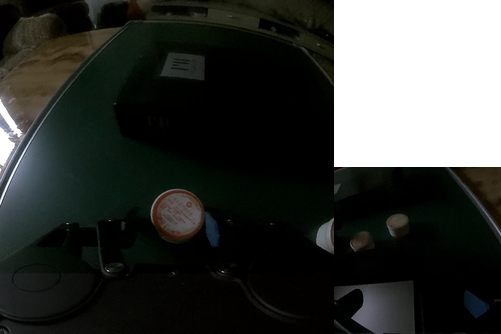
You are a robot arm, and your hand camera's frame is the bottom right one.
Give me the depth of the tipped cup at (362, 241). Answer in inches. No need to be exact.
Roughly 10in from the viewpoint.

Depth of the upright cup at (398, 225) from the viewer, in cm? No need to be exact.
It's about 28cm away.

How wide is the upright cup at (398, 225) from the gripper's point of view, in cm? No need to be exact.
My estimate is 4cm.

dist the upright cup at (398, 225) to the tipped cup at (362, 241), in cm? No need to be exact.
Roughly 7cm.

